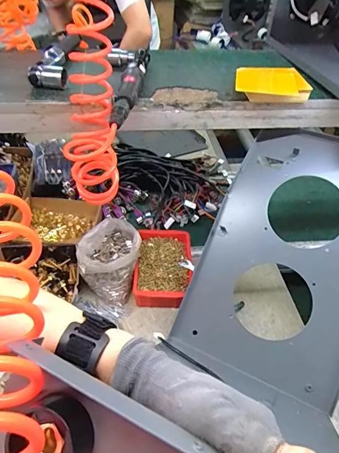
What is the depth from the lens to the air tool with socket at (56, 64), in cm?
76.6
